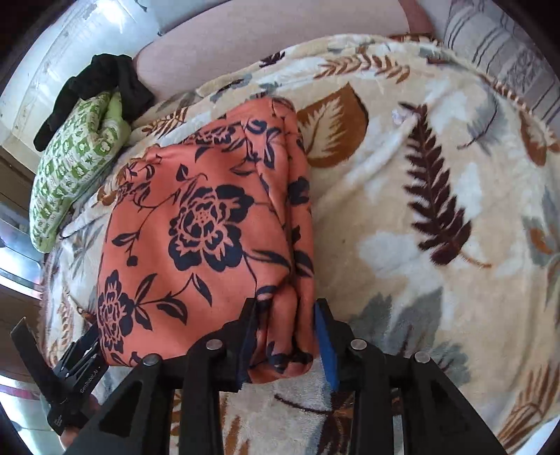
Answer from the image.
> what is distance between the leaf-print blanket at column 420, row 217 and the orange floral garment at column 196, row 228
Give it in centimetres. Just the number.
17.9
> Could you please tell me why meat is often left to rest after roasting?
Resting helps the meat keep more of its juices when it is sliced.
> What is the Euclidean distance between point column 327, row 400 and point column 295, row 315, in centimetres? Just the number.
7.9
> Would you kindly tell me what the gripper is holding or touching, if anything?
The gripper's left finger appears to be at the edge of the orange floral fabric, though it isn't clear whether it is gripping it.
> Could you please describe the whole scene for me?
A piece of orange fabric with a dark floral pattern lies folded on a cream cover printed with brown and grey leaves. A green patterned cloth and a bunched black cloth lie near the upper left, and black gripper fingers reach in from the bottom.
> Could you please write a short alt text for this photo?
Black gripper fingers beside folded orange floral fabric on a leaf-print cover.
